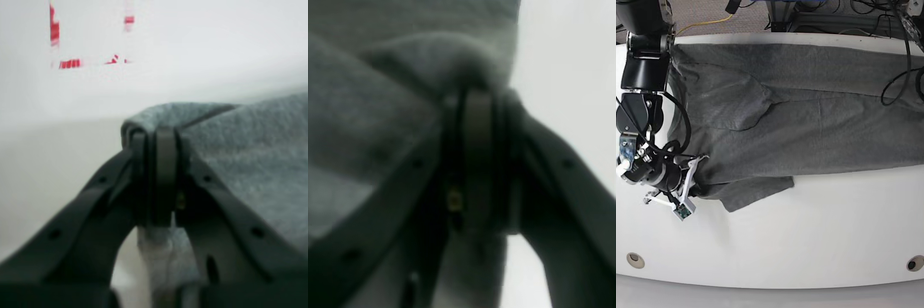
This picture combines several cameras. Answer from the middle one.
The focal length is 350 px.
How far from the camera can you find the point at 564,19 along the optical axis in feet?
0.732

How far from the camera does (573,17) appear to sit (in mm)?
223

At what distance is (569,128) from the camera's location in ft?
0.759

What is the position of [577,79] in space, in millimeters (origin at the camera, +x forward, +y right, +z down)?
(228, 80, -51)

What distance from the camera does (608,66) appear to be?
22.8 cm

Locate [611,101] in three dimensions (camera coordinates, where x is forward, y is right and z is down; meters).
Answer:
(0.231, 0.105, -0.037)

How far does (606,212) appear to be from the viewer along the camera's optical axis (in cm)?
6.6

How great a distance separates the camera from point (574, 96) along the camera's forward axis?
22.9 centimetres

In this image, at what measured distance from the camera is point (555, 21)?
0.733ft

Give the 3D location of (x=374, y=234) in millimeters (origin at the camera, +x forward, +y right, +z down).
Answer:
(64, -15, 14)

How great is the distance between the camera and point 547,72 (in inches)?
8.97

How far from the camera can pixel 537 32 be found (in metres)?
0.224
